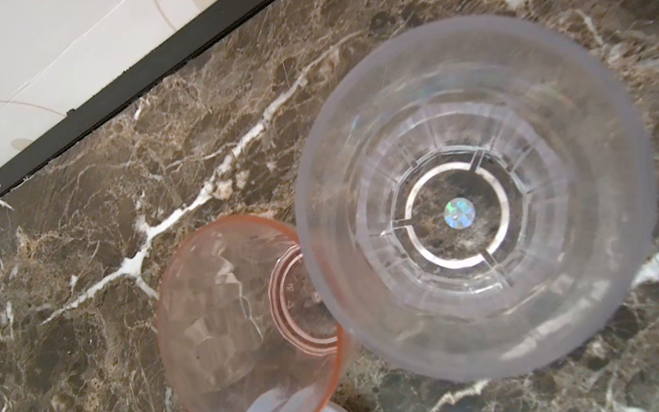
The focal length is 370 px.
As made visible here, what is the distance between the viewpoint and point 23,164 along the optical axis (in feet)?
1.034

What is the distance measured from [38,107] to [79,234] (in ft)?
0.337

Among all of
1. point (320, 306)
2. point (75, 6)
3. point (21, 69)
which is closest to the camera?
point (320, 306)

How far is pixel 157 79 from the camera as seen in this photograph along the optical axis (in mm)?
262

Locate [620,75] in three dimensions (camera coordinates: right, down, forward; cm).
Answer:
(12.0, -5.0, 15.9)

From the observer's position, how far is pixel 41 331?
270 millimetres

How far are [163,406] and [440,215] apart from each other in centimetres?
20.4

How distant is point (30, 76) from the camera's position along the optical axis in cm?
26.2

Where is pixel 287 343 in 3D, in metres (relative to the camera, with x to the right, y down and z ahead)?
(-0.022, 0.069, 0.192)

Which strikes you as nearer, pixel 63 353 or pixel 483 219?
pixel 483 219

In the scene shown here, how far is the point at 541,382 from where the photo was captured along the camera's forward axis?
0.160m

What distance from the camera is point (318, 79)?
0.205 meters

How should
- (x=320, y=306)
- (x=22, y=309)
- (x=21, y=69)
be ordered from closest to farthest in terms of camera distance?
(x=320, y=306) → (x=21, y=69) → (x=22, y=309)

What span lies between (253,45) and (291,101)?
41 mm

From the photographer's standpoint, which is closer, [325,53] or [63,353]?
[325,53]

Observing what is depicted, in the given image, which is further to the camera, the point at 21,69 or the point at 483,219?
the point at 21,69

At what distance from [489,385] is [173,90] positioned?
0.236 m

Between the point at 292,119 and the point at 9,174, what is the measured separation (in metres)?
0.281

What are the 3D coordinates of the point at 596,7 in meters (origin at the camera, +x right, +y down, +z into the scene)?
(0.112, -0.077, 0.164)

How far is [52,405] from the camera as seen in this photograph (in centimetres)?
26.3

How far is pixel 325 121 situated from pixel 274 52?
0.128m

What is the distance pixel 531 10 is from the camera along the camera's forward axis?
172mm

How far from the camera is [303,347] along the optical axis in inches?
7.66
